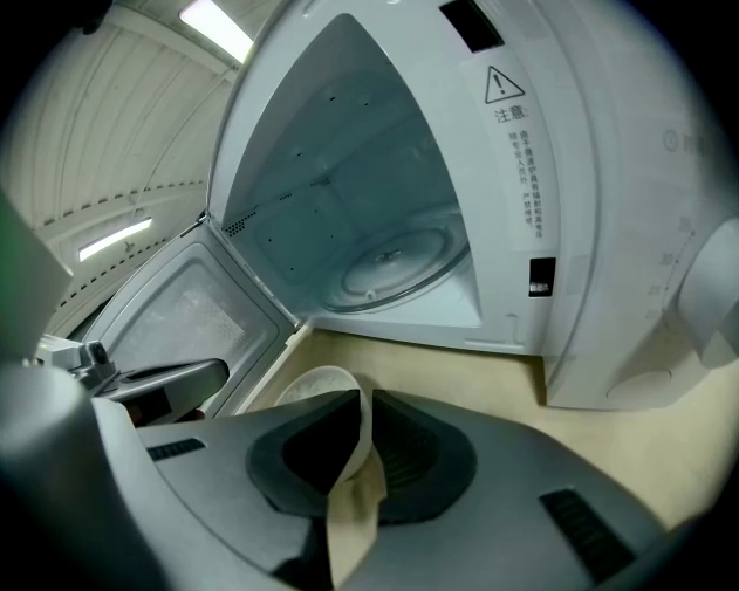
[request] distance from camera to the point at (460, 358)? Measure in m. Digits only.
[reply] 0.139
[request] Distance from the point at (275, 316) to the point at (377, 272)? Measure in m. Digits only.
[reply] 0.184
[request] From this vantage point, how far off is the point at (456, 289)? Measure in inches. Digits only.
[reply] 5.7
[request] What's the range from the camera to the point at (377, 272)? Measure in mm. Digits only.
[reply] 251
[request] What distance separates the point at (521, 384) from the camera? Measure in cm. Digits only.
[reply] 9.7
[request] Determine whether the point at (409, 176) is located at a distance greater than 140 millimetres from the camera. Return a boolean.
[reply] True
